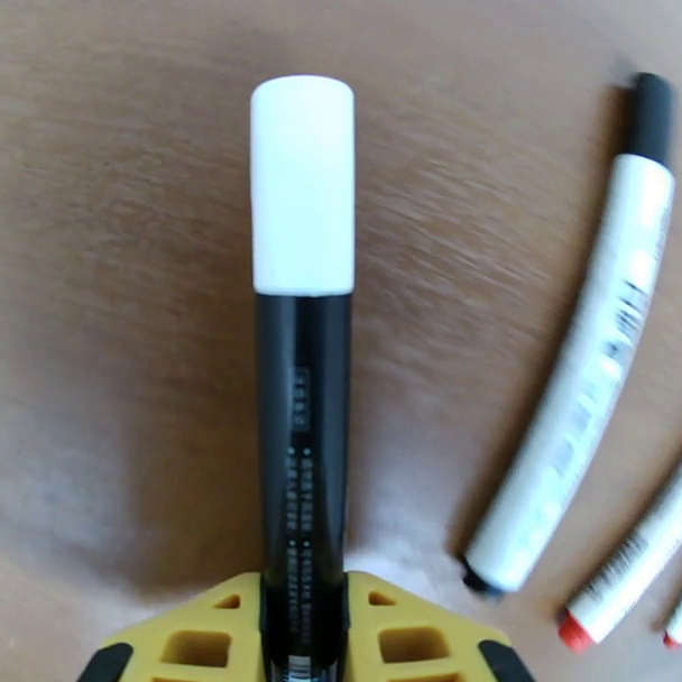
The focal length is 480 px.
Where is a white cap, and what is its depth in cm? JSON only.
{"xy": [301, 184], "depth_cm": 6.0}
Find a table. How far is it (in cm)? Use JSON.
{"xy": [53, 337], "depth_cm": 8.1}
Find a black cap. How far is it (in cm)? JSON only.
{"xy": [652, 119], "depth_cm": 8.3}
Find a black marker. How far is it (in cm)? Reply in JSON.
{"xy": [301, 448], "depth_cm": 6.8}
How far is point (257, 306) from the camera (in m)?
0.07
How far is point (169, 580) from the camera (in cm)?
9.4
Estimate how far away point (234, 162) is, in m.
0.08
